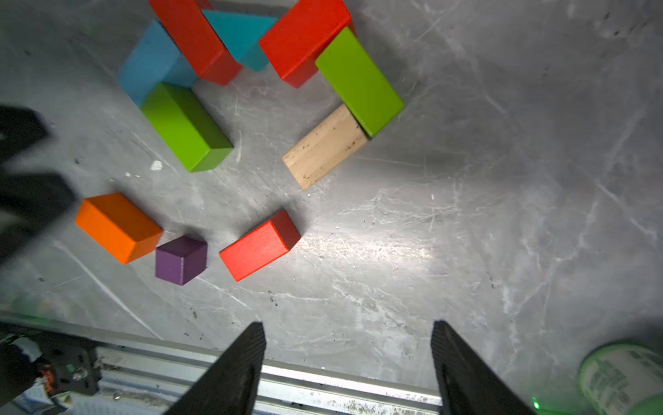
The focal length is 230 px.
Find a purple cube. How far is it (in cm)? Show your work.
Location: (183, 254)
Endpoints: (180, 285), (181, 236)
Span in pixels = √((181 − 180)² + (285 − 236)²) = 49 px
True span ≈ 4.4 cm
Distance from the camera = focal length × true span / span in pixels = 230 × 4.4 / 49 = 20.7 cm
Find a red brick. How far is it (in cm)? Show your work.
Location: (268, 242)
Endpoints: (228, 269), (294, 225)
Span in pixels = √((294 − 228)² + (269 − 225)²) = 79 px
True span ≈ 6.7 cm
Distance from the camera = focal length × true span / span in pixels = 230 × 6.7 / 79 = 19.5 cm
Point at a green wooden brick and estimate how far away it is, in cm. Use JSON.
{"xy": [180, 120], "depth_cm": 18.2}
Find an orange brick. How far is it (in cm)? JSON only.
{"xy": [111, 219], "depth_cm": 21.5}
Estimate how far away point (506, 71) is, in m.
0.163
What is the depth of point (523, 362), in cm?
20.5
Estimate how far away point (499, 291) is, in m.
0.196
